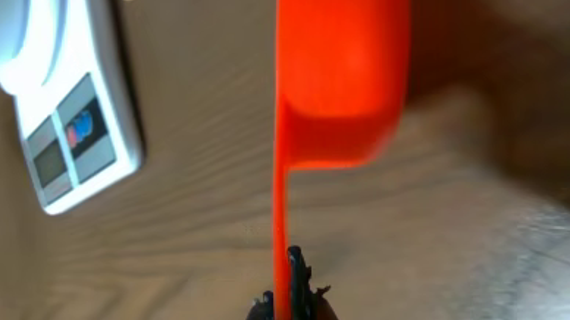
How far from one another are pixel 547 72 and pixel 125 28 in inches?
9.22

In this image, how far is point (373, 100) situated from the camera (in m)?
0.103

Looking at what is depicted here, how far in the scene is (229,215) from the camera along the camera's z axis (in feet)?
0.726

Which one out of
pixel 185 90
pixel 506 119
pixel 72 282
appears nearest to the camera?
pixel 506 119

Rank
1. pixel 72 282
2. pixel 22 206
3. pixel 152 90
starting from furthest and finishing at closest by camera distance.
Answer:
pixel 22 206 → pixel 72 282 → pixel 152 90

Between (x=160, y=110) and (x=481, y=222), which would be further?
(x=160, y=110)

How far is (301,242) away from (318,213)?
15 mm

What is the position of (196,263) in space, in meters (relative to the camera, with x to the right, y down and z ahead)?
(-0.046, 0.054, 0.245)

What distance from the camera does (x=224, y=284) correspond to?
0.751 feet

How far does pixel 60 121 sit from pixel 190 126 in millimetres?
126

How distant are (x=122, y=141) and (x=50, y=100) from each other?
0.093 m

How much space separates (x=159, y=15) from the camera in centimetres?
25.4

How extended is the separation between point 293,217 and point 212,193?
0.055 meters

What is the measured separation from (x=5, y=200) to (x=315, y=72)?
51.1 cm

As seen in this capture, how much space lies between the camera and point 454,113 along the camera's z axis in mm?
141

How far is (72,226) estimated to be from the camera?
366 millimetres

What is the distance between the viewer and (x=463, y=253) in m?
0.142

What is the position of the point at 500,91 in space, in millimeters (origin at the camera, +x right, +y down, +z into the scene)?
(59, -19, 131)

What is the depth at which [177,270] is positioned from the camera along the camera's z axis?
0.848 ft

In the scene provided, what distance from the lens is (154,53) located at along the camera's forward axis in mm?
260

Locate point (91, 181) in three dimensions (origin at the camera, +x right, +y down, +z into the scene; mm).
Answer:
(-121, 13, 296)

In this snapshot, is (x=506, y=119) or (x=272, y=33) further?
(x=272, y=33)

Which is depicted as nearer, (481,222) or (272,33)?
(481,222)
